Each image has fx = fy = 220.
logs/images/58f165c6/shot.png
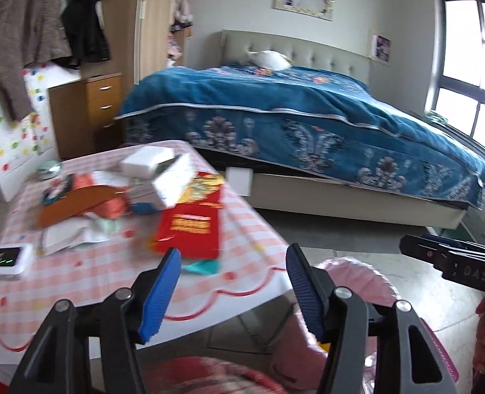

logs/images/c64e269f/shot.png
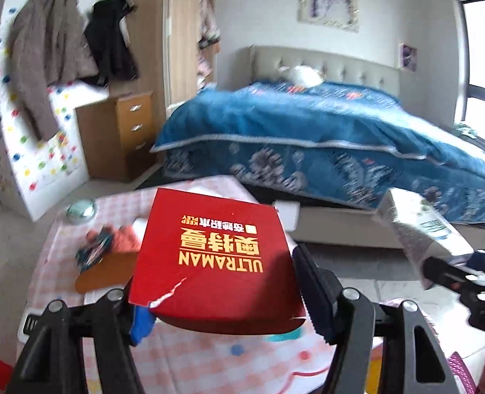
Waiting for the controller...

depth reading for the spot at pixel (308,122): 0.548 metres
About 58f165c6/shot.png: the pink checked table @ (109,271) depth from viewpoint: 0.206 metres
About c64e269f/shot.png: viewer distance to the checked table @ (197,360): 0.176 metres
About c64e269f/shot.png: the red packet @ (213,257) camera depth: 0.097 metres
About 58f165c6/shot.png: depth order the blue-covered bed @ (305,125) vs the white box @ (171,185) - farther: the blue-covered bed
